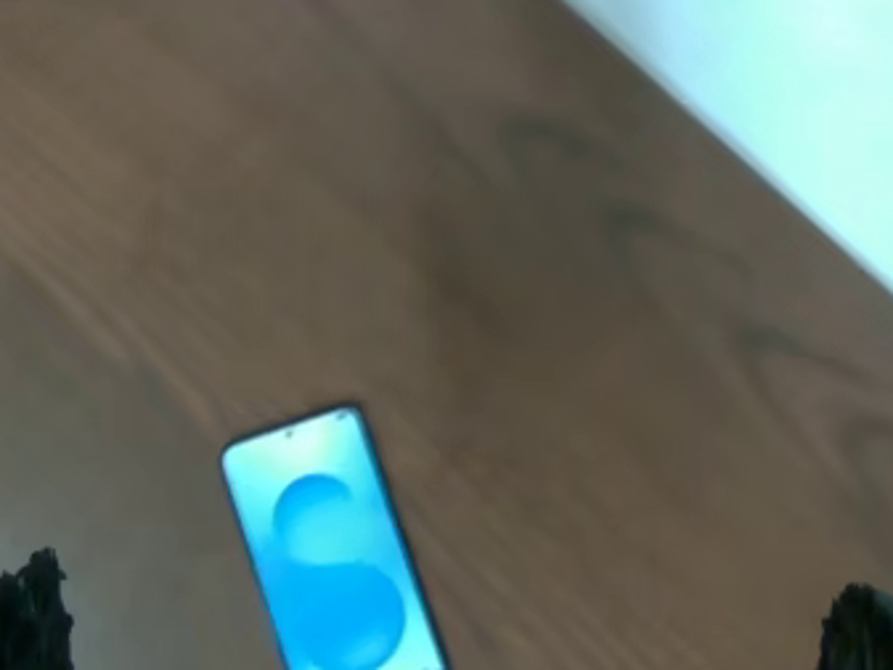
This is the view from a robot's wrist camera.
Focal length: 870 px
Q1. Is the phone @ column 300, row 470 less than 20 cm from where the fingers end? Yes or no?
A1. no

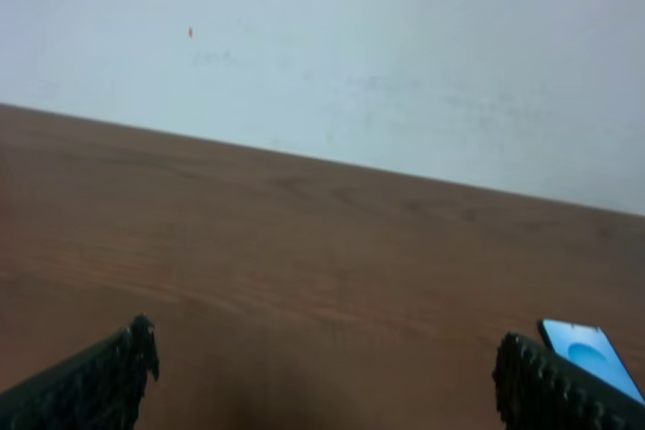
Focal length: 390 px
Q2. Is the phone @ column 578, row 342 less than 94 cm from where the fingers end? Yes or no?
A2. yes

